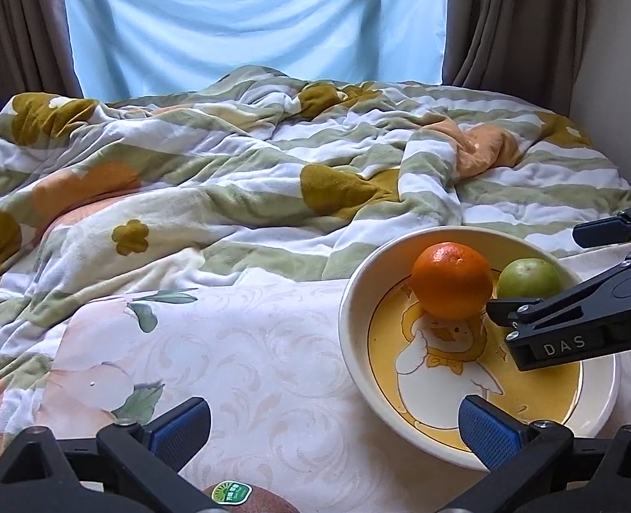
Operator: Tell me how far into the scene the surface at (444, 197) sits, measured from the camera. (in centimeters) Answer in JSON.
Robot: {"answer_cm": 63.1}
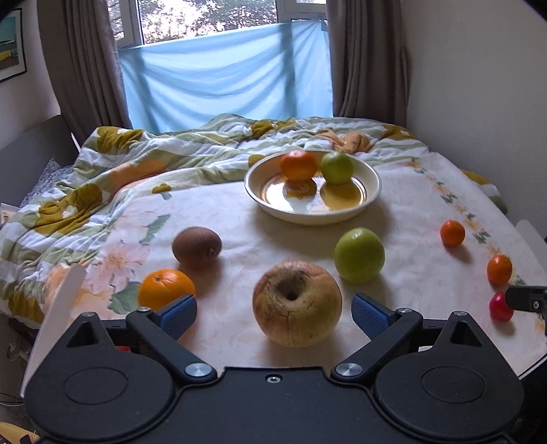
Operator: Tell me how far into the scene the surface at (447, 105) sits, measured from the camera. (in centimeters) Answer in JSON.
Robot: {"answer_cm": 84.9}
